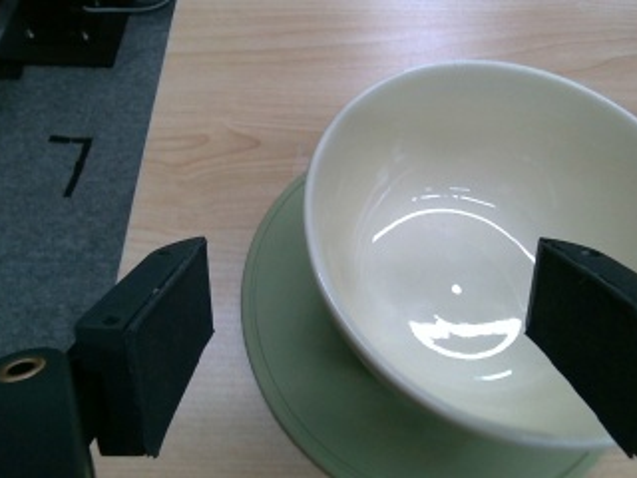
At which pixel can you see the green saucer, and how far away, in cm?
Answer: [309, 367], 16.2 centimeters
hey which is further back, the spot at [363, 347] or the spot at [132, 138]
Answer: the spot at [132, 138]
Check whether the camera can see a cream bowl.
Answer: yes
